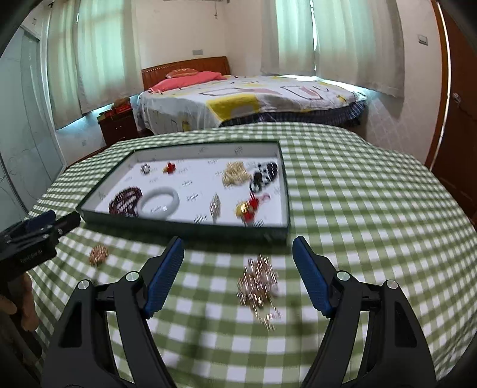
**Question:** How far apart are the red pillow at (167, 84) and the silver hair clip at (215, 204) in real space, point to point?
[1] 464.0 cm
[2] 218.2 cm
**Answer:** 2

